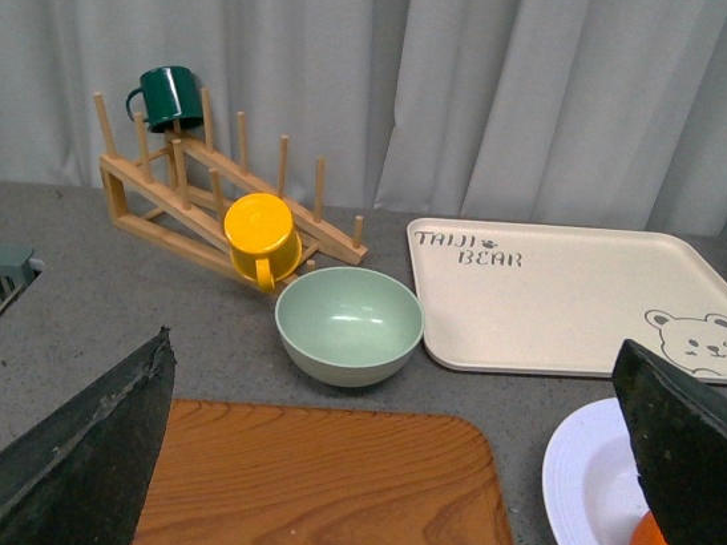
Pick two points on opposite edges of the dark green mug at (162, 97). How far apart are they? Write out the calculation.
Physical span ≈ 7.8 cm
Endpoints: (159, 68), (166, 130)
Span in the image = √((166 - 159)² + (130 - 68)²) = 62 px
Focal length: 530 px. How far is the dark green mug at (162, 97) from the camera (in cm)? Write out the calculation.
Distance = focal length × physical span / span in the image = 530 × 7.8 / 62 = 66.7 cm
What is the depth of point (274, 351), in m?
0.514
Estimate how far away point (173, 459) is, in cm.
39.8
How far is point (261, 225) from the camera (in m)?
0.510
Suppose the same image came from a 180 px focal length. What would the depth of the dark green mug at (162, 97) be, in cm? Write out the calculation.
Distance = focal length × physical span / span in the image = 180 × 7.8 / 62 = 22.6 cm
